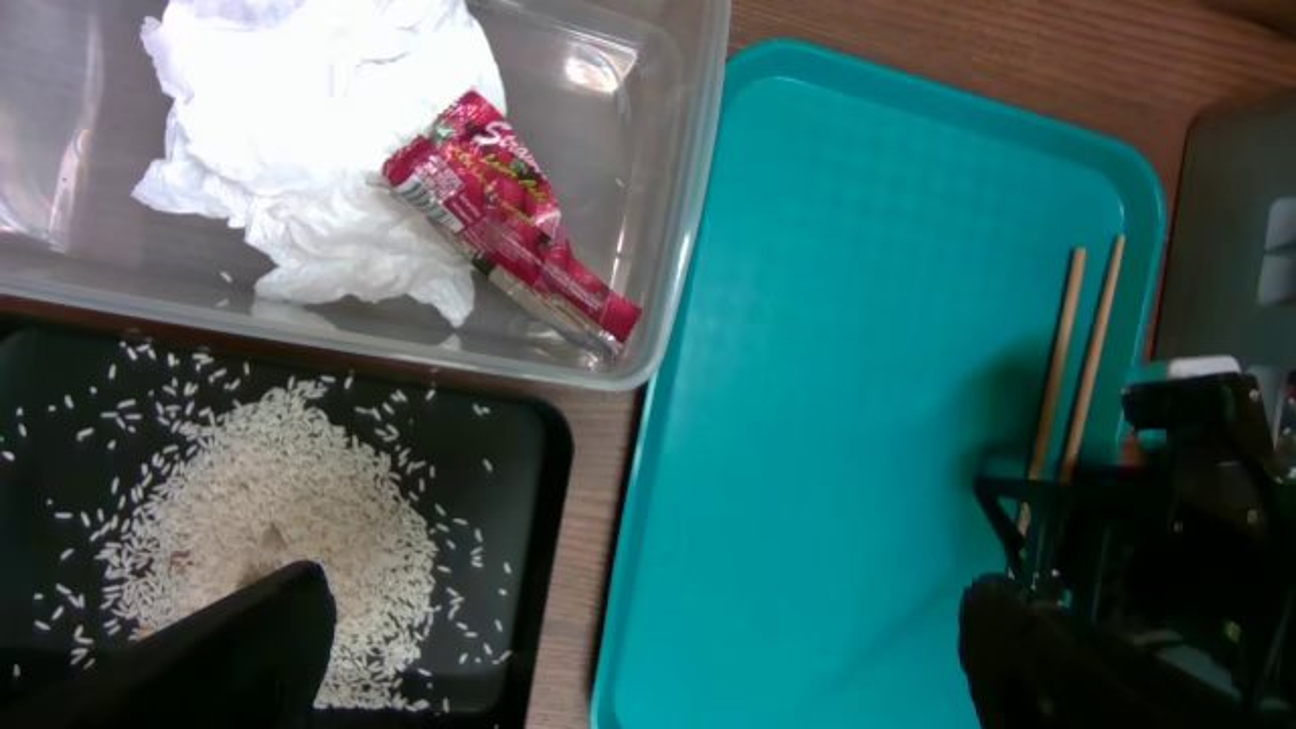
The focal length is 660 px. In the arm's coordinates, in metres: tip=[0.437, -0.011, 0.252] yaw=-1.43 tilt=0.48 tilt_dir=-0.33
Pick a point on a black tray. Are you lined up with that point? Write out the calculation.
Black tray: pixel (55, 357)
Where the gripper would land: (536, 414)
Gap right in the picture ≈ -0.217 m
Gap up in the picture ≈ 0.029 m
Picture right, in the arm's axes = (cos(yaw), sin(yaw)) = (cos(-1.43), sin(-1.43)) = (0.140, -0.990)
Picture up, in the arm's axes = (-sin(yaw), cos(yaw)) = (0.990, 0.140)
Move = gap right * picture right + gap up * picture up = -0.217 * (0.140, -0.990) + 0.029 * (0.990, 0.140) = (-0.002, 0.219) m
New position = tip + move = (0.437, -0.011) + (-0.002, 0.219) = (0.435, 0.208) m
Distance to move = sqrt((-0.002)^2 + 0.219^2) = 0.219 m
Lined up (within 0.02 m)? 0.219 >= 0.02, so no
